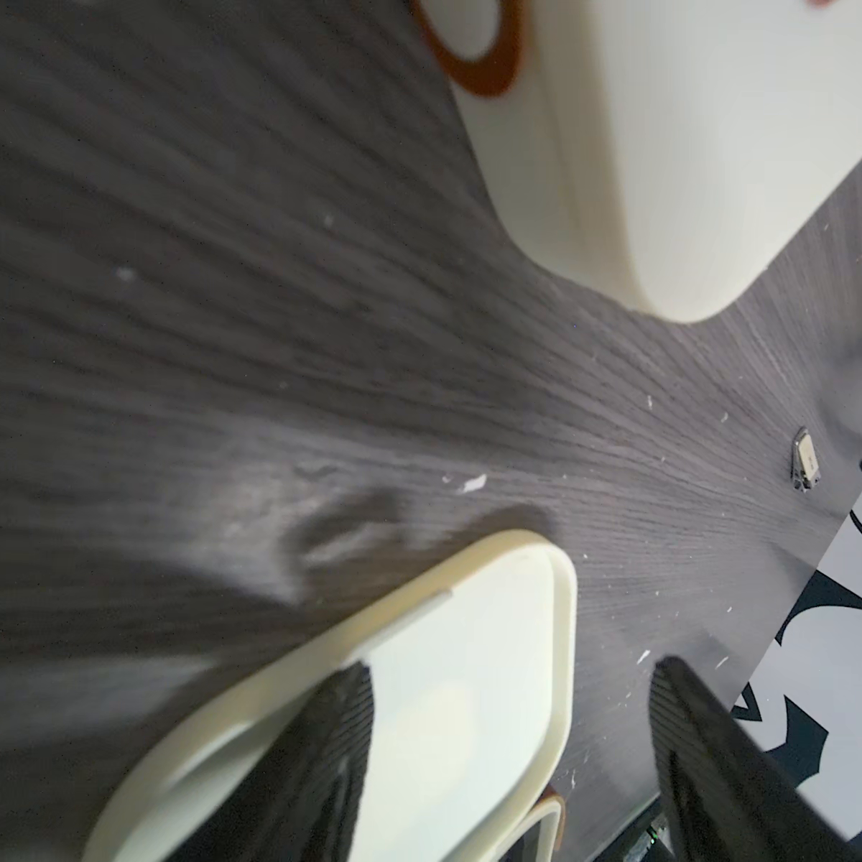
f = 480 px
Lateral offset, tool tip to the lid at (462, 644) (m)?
Left by 0.009 m

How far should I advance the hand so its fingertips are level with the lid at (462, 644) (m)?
0.015 m

